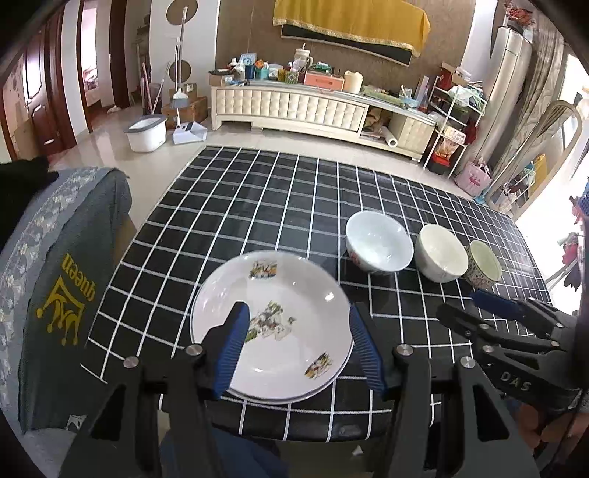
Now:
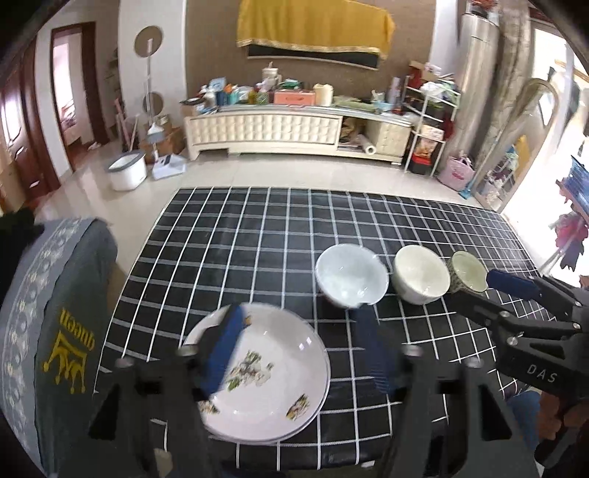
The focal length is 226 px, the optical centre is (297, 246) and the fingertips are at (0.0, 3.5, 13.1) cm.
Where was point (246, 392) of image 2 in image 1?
[263, 345]
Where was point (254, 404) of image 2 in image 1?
[270, 360]
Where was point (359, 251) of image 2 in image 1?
[386, 220]
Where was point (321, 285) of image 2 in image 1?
[349, 244]
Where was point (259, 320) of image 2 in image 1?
[284, 271]
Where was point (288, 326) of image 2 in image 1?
[314, 280]
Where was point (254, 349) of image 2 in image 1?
[276, 300]
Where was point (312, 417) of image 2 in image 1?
[328, 382]
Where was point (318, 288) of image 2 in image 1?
[345, 250]
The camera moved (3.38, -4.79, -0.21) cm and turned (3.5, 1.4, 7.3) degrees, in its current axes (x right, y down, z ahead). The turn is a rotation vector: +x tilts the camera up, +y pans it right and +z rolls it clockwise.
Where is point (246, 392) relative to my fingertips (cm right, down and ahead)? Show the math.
Match in image 1: (263, 345)
Lens distortion: too large to triangulate
Depth by eye ≈ 22.9 cm
Right of the camera ≈ -6.3 cm
Down from the camera ≈ 17.8 cm
From the fingertips = (right, down, depth) − fingertips = (-6.3, 17.8, 22.9) − (0.0, 3.5, 13.1) = (-6.3, 14.3, 9.8) cm
If I closed now, would that point be between the fingertips? no
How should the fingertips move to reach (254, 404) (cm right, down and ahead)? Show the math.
Match in image 1: (270, 360)
Lens distortion: too large to triangulate
Depth by eye ≈ 21.9 cm
Right of the camera ≈ -5.2 cm
Down from the camera ≈ 19.0 cm
From the fingertips = (right, down, depth) − fingertips = (-5.2, 19.0, 21.9) − (0.0, 3.5, 13.1) = (-5.2, 15.5, 8.8) cm
If I closed now, would that point be between the fingertips? no
